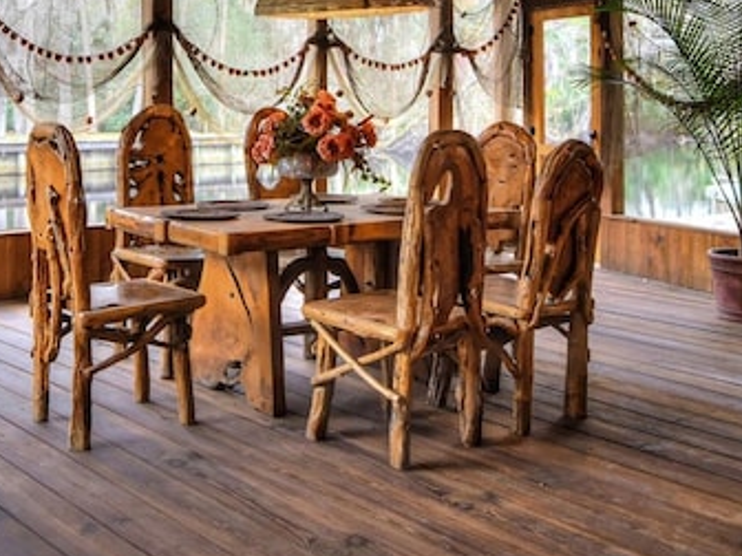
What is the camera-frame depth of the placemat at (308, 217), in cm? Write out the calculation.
Edge pixels: (264, 216), (343, 216)
True span across the view ≈ 30.0 cm
Span in the image = 343 - 264 = 79 px
Focal length ≈ 960 px
Depth = focal length * true span / span in the image = 960 * 30.0 / 79 = 364.6 cm
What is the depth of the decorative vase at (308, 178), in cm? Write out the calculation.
Edge pixels: (276, 165), (337, 165)
True span across the view ≈ 24.3 cm
Span in the image = 337 - 276 = 61 px
Depth = focal length * true span / span in the image = 960 * 24.3 / 61 = 382.4 cm
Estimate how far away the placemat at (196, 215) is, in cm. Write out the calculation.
Edge pixels: (164, 213), (238, 216)
True span across the view ≈ 29.1 cm
Span in the image = sqrt((238 - 164)^2 + (216 - 213)^2) = 74 px
Depth = focal length * true span / span in the image = 960 * 29.1 / 74 = 377.5 cm
